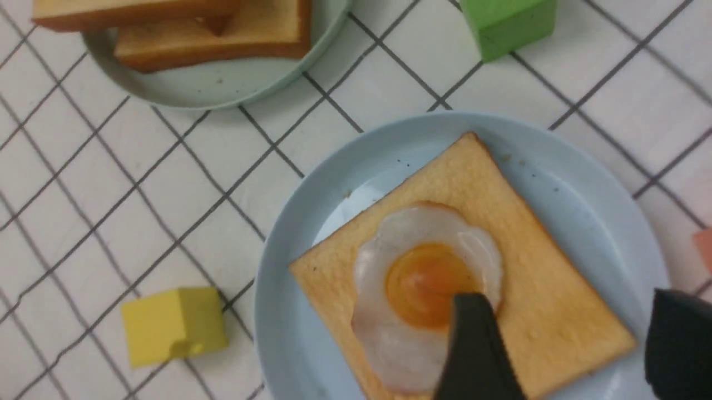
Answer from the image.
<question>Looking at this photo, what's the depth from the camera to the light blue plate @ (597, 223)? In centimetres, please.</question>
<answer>22.7</answer>
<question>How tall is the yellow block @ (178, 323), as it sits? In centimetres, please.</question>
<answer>3.3</answer>
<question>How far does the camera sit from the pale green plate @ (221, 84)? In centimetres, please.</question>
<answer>29.0</answer>
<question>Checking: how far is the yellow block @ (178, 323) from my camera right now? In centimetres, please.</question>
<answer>24.8</answer>
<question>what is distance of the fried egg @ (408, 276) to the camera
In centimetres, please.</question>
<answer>22.7</answer>
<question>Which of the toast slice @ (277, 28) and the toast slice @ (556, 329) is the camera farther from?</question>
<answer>toast slice @ (277, 28)</answer>
